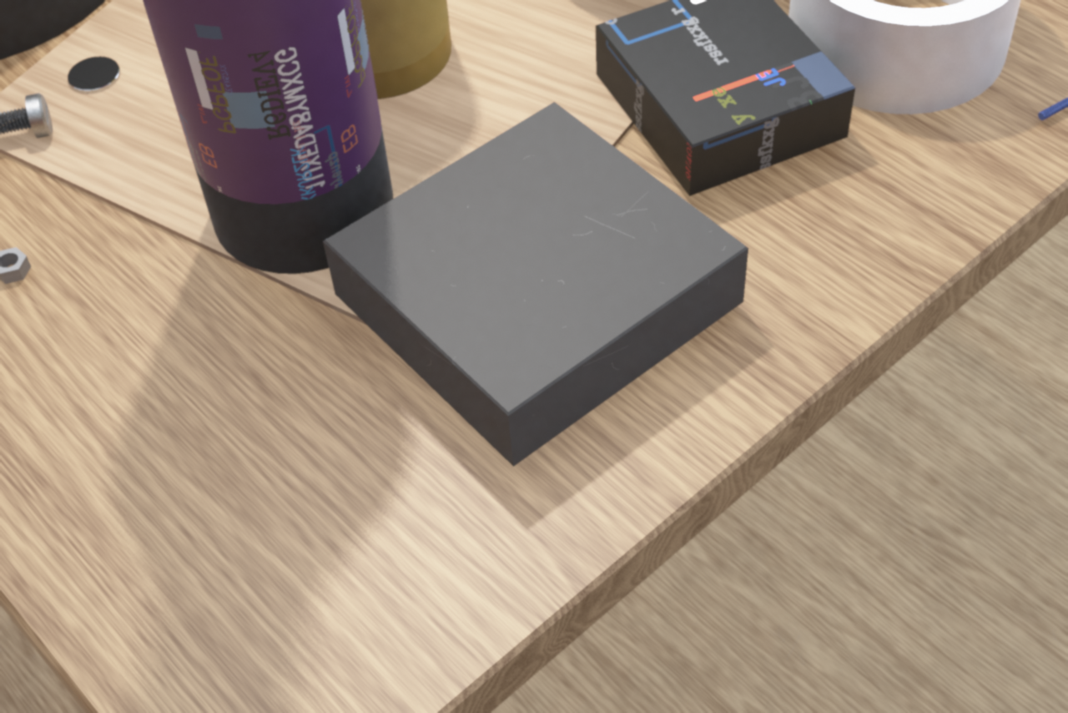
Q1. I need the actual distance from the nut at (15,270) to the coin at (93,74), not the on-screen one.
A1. 0.122 m

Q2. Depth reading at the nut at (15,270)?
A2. 0.601 m

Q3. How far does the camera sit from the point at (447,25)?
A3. 0.666 m

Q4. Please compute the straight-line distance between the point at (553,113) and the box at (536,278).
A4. 0.090 m

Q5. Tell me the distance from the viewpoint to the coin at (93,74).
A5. 0.679 m

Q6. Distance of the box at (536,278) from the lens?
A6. 0.547 m

